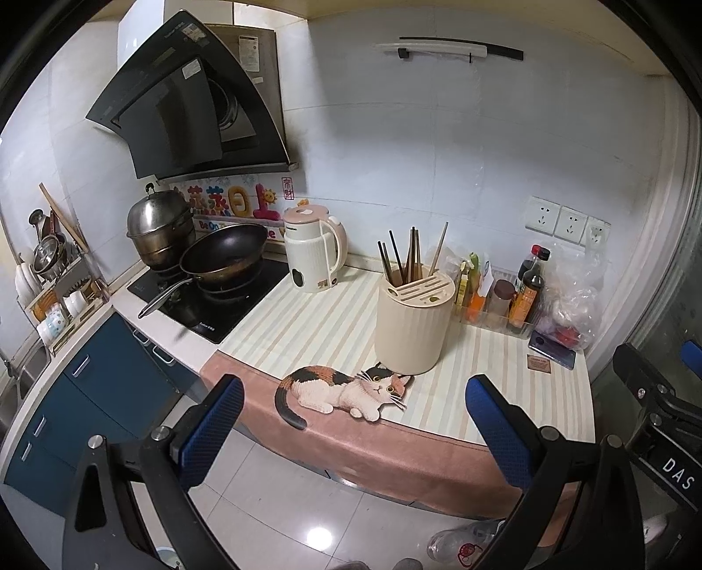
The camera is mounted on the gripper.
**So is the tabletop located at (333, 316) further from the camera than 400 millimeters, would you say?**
yes

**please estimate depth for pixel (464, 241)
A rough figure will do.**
about 702 millimeters

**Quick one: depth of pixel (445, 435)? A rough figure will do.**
about 452 millimeters

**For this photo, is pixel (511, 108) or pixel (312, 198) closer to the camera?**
pixel (511, 108)

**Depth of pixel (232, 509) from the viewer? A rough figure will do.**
about 853 millimeters

